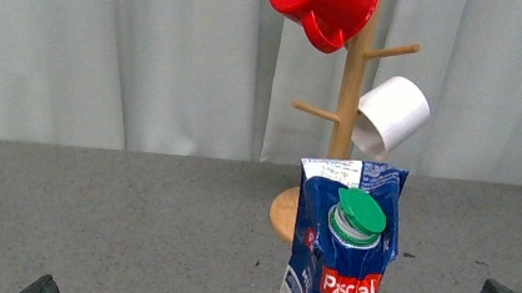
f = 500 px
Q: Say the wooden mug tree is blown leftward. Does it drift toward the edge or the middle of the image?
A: the middle
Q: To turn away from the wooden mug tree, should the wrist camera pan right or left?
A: left
